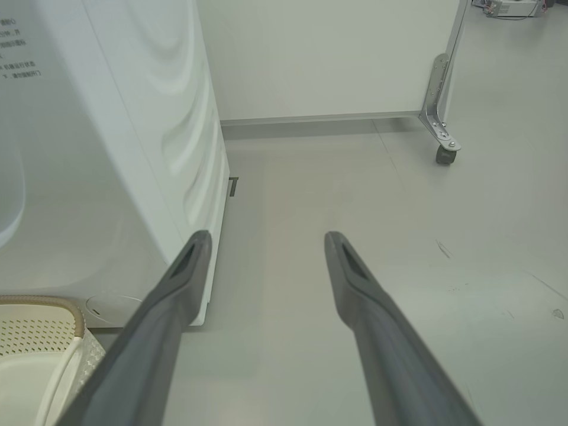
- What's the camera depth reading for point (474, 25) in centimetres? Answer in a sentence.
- Along the camera's viewing axis, point (474, 25) is 189 centimetres out.
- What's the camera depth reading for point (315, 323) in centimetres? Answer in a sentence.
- Along the camera's viewing axis, point (315, 323) is 51 centimetres out.
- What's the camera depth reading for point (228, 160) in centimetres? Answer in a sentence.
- Along the camera's viewing axis, point (228, 160) is 90 centimetres out.
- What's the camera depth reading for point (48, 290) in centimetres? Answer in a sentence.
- Along the camera's viewing axis, point (48, 290) is 37 centimetres out.
